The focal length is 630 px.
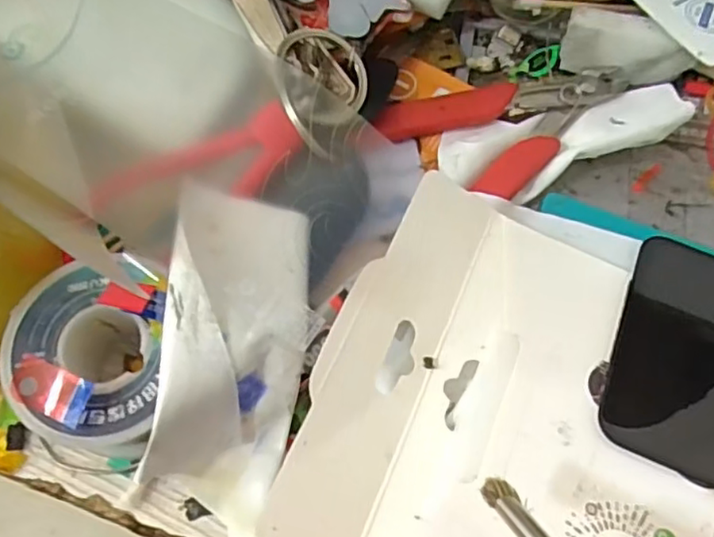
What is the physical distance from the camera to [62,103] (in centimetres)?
18.9

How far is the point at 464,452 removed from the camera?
0.173 m

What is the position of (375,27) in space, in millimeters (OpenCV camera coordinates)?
(7, -84, 222)

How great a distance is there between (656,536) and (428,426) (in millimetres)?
65

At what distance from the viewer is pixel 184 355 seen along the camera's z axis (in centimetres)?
17.0

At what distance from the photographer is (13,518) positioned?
850 millimetres

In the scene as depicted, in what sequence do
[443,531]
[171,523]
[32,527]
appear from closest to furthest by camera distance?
[443,531], [171,523], [32,527]

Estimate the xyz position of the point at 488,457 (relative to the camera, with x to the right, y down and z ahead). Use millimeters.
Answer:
(36, 51, 173)

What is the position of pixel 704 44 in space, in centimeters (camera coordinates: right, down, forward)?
(11.9, -7.6, 21.6)

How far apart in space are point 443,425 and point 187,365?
2.85 inches

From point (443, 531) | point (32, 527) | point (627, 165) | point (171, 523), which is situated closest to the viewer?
point (443, 531)

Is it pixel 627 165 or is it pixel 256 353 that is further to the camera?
pixel 627 165

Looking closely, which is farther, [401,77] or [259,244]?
[401,77]

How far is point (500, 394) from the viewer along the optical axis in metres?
0.181

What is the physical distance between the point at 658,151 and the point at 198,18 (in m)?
0.169

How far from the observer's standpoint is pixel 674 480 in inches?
6.80

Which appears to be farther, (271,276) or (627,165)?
(627,165)

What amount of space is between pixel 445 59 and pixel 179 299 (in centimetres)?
13.8

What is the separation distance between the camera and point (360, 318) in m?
0.175

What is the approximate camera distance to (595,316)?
0.193 metres

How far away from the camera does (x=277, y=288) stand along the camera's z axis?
0.593ft

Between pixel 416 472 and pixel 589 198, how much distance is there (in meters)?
0.115

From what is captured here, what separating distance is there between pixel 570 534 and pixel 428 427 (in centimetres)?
4.5
